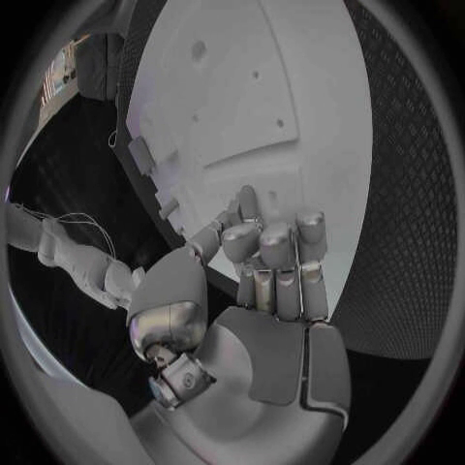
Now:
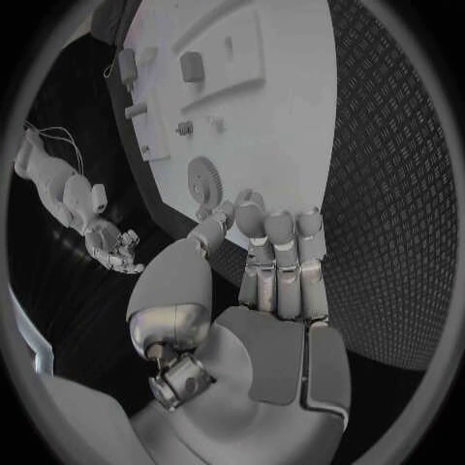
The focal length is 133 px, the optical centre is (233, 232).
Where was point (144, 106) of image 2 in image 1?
[175, 201]
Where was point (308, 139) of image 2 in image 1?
[335, 261]
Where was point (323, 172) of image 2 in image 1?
[344, 277]
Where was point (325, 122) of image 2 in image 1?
[348, 254]
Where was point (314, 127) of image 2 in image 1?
[340, 256]
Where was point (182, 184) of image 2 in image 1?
[224, 259]
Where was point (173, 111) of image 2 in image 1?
[211, 214]
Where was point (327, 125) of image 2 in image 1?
[350, 256]
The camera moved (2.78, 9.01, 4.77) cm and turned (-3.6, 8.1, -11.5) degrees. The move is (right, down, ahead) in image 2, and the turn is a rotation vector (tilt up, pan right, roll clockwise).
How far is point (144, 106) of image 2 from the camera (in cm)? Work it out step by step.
In image 1: (175, 201)
Lens distortion: too large to triangulate
Depth by eye ≈ 15.0 cm
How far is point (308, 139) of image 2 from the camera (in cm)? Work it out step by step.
In image 1: (335, 261)
Lens distortion: too large to triangulate
Depth by eye ≈ 7.8 cm
